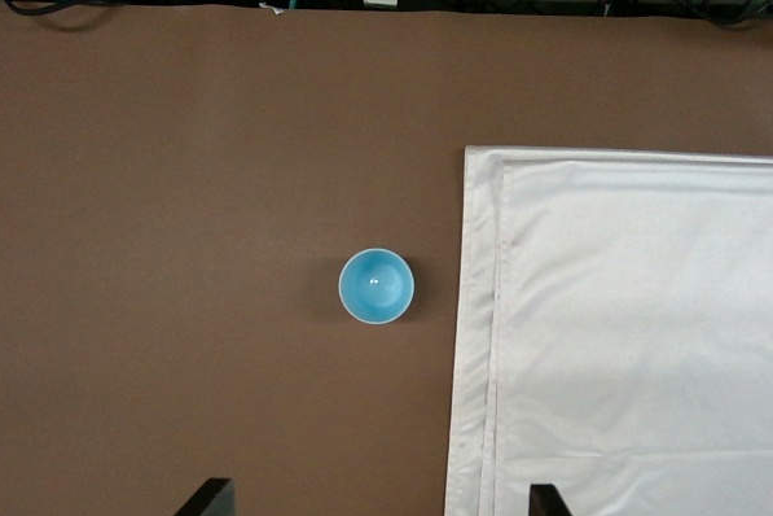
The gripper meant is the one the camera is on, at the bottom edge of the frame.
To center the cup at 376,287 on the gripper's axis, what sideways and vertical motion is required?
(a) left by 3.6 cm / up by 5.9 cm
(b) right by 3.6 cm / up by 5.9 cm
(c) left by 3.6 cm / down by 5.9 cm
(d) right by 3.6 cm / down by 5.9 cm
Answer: a
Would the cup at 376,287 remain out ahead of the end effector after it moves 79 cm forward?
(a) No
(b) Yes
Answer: a
